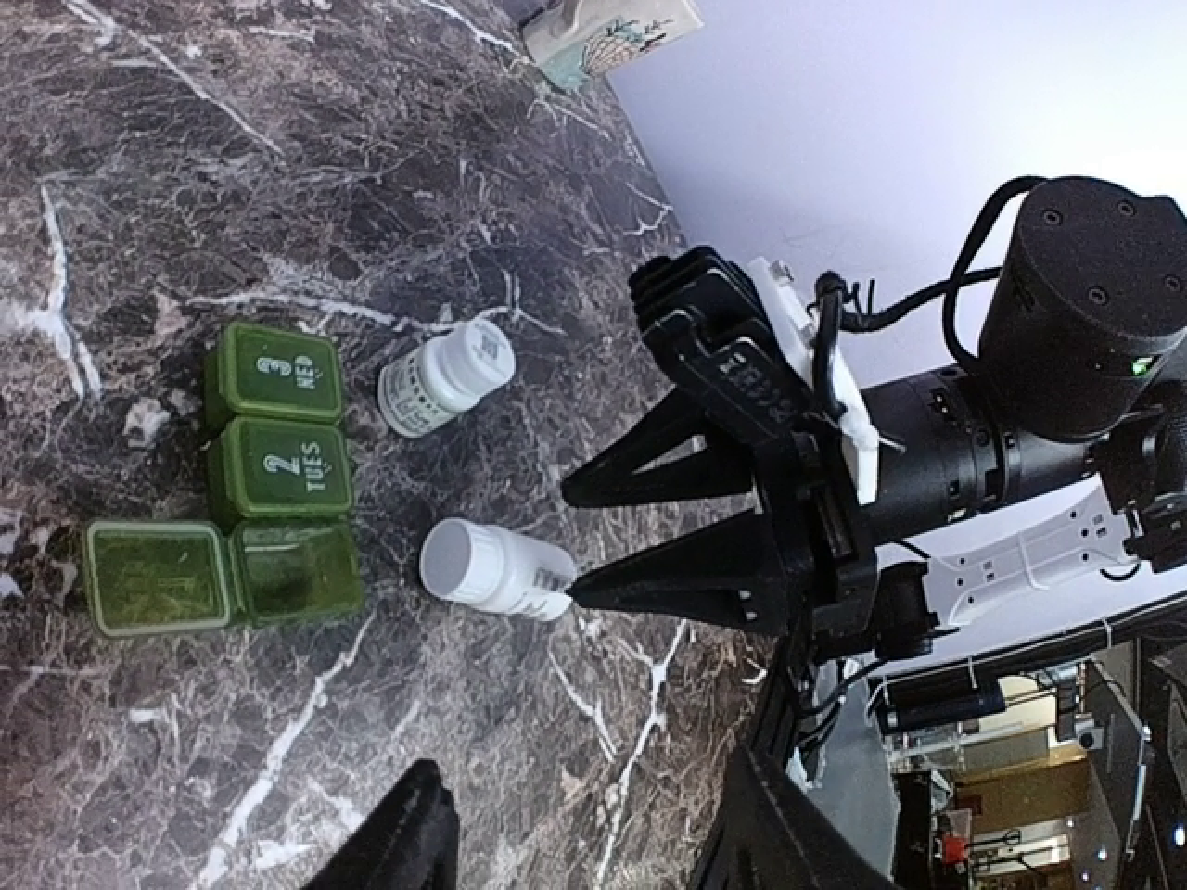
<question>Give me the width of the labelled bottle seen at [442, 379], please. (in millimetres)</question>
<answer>28</answer>
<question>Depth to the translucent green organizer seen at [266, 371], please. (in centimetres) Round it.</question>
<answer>17</answer>
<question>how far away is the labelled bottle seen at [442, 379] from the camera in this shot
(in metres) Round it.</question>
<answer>0.22</answer>
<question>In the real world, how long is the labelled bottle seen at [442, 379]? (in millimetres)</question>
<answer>55</answer>
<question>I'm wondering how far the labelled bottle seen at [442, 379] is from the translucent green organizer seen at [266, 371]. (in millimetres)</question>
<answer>66</answer>
